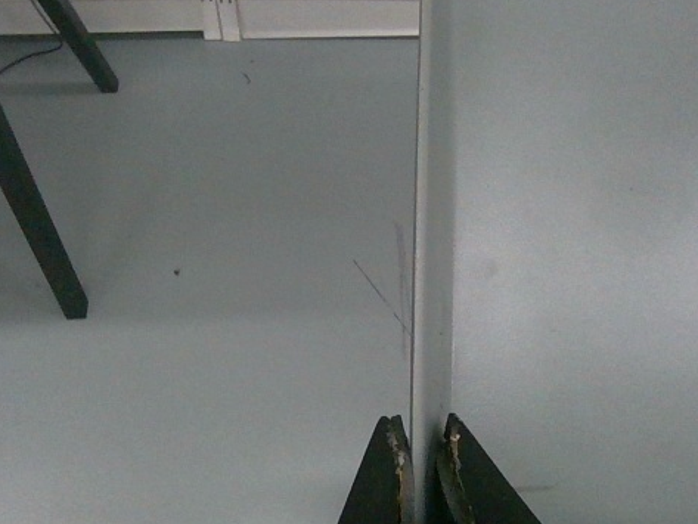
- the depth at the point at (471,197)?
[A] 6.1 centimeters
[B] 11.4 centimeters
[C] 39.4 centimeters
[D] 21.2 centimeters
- [B]
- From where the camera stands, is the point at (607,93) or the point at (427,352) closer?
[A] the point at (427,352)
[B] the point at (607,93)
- [A]
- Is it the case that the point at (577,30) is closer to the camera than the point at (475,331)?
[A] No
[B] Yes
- [A]
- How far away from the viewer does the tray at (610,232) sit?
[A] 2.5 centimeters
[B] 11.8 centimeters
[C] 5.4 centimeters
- [B]
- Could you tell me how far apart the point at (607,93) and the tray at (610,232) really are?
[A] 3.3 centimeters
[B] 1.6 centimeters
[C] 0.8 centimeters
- [A]
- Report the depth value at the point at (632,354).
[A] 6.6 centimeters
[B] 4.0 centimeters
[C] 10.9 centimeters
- [C]
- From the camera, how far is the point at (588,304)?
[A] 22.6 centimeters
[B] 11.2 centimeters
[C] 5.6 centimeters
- [B]
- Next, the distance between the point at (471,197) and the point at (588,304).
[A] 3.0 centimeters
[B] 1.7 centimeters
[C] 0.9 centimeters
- [A]
